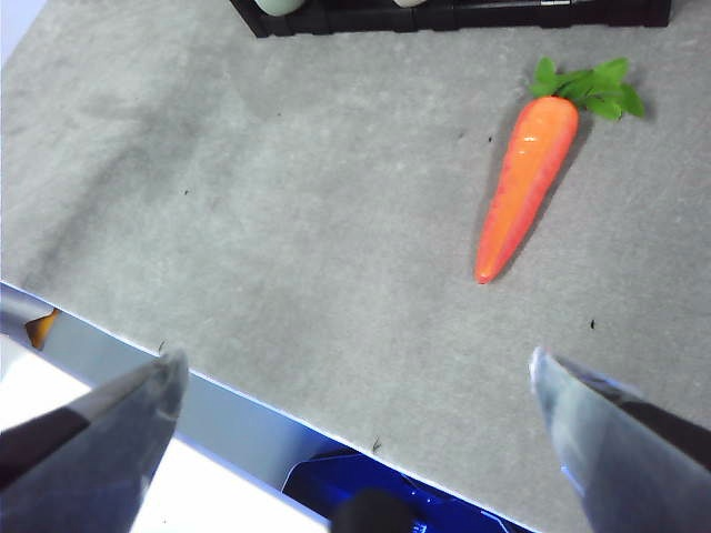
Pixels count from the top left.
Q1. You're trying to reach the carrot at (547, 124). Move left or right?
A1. Right

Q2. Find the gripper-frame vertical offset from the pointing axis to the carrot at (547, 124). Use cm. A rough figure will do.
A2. 4 cm up

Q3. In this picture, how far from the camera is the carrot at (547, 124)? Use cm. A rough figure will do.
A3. 34 cm

